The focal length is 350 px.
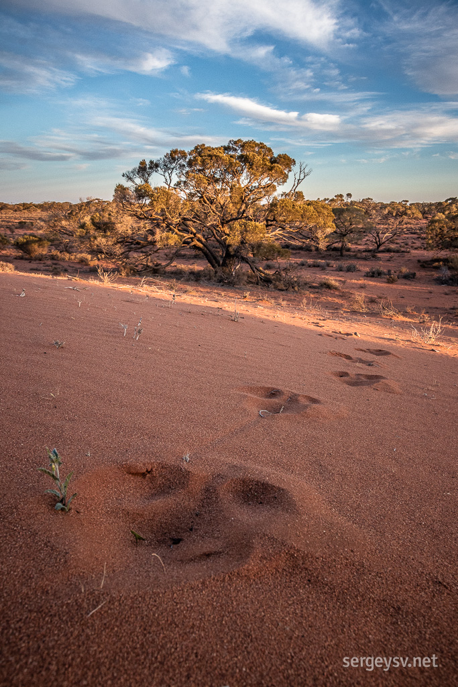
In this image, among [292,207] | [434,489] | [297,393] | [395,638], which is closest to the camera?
[395,638]

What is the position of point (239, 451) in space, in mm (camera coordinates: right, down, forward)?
(55, 587, 1904)

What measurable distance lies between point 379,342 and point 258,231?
8589mm

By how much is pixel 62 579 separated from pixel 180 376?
6.21ft

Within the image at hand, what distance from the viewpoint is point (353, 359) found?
4.50 metres

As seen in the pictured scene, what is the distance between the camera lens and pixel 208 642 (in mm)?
923

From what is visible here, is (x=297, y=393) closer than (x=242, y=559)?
No

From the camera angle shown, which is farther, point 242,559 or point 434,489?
point 434,489

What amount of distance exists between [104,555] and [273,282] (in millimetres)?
14636

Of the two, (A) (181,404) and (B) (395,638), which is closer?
(B) (395,638)

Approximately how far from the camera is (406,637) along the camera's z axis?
1042mm

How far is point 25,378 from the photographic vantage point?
2277 millimetres

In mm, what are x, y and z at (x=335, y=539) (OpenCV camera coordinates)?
(421, 774, 1378)

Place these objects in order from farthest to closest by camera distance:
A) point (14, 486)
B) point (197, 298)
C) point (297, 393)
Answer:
point (197, 298) → point (297, 393) → point (14, 486)

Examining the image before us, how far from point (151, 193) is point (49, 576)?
48.8 ft

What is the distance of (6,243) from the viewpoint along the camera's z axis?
912 inches

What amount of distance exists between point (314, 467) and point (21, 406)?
164 cm

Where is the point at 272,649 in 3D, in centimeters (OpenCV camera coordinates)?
(12, 82, 94)

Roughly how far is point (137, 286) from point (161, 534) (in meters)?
9.43

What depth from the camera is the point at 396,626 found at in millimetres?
1072

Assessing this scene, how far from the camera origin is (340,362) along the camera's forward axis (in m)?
4.21

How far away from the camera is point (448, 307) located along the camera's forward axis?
1244 centimetres

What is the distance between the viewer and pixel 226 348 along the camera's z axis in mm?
4008
